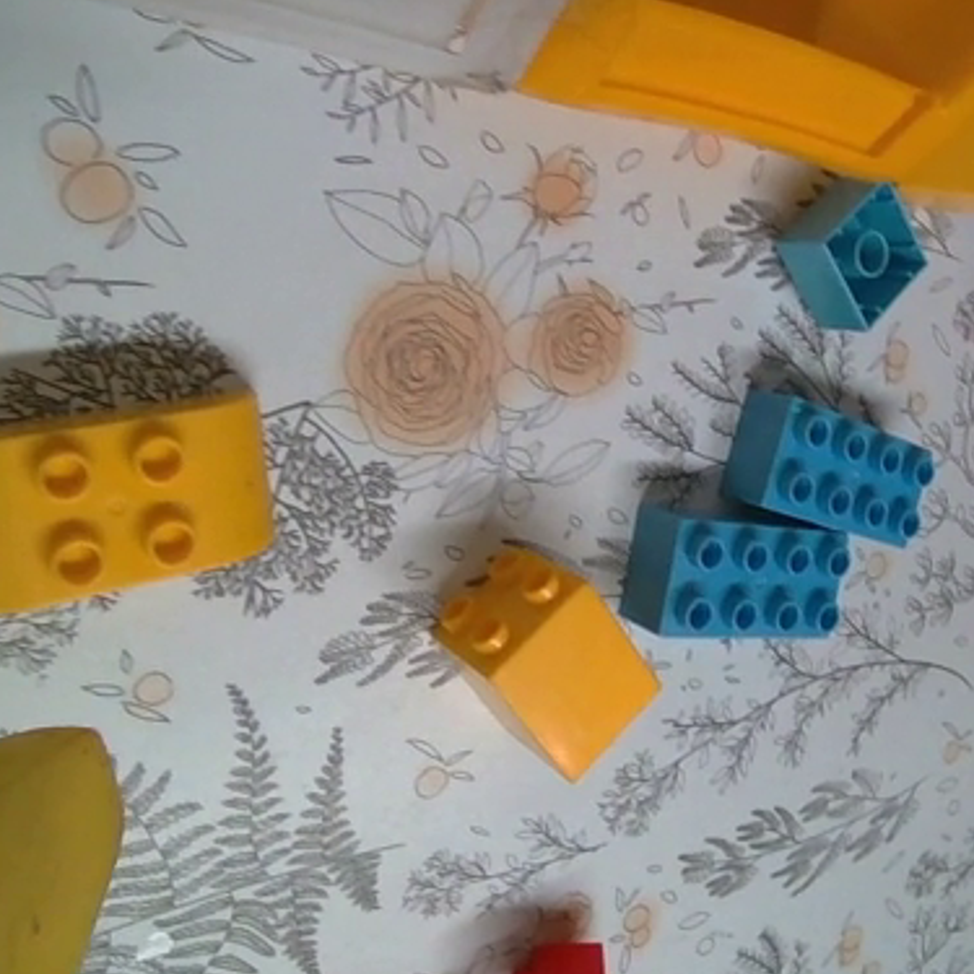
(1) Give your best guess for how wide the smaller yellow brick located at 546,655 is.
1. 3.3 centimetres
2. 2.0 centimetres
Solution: 1
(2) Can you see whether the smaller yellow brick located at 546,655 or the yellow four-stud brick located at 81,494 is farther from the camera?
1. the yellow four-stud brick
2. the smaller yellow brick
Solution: 2
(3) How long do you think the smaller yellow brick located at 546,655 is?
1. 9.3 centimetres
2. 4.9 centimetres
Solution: 2
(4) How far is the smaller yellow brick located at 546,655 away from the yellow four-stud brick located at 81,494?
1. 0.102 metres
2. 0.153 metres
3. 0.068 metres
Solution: 1
